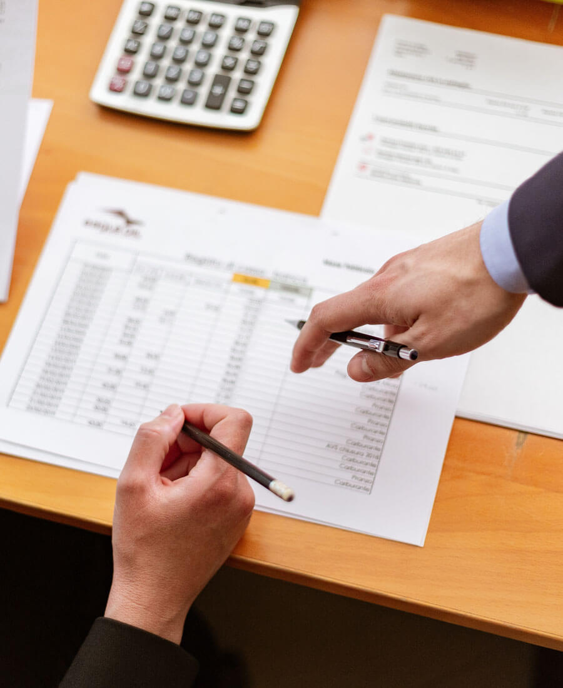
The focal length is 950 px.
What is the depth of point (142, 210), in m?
0.756
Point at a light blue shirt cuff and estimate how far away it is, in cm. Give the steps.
Pixel: (502, 252)
Edge pixels: (490, 212), (513, 293)
Apparent size = √((513 - 490)² + (293 - 212)²) = 84 px
Actual size ≈ 5.1 cm
Distance from the camera = focal length · actual size / apparent size = 950 · 5.1 / 84 = 57.7 cm
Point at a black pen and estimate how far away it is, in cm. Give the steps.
Pixel: (368, 342)
Edge pixels: (286, 321), (418, 356)
Apparent size = √((418 - 286)² + (356 - 321)²) = 137 px
Actual size ≈ 9.1 cm
Distance from the camera = focal length · actual size / apparent size = 950 · 9.1 / 137 = 63.1 cm
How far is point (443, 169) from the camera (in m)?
0.748
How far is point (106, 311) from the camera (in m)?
0.727
